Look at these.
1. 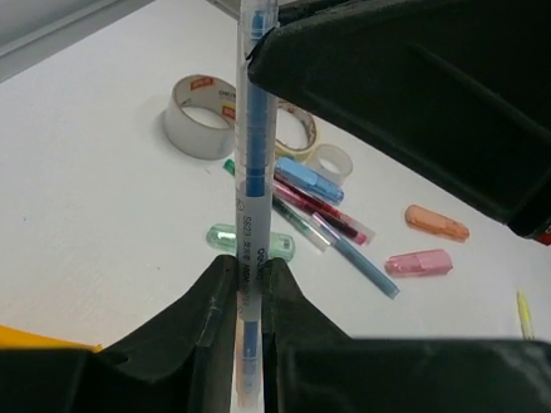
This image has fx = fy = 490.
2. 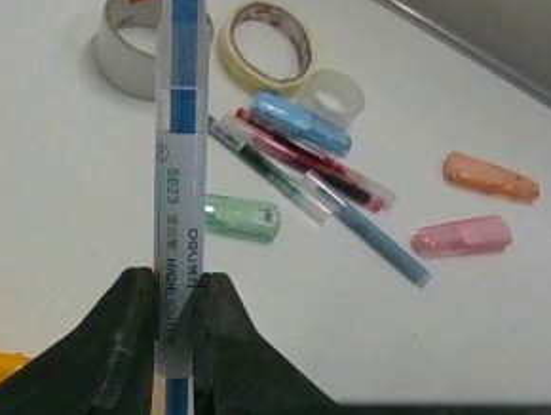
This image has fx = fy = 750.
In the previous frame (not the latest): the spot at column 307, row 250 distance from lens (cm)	50
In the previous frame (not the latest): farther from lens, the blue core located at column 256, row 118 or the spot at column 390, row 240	spot at column 390, row 240
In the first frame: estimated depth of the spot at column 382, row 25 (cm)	11
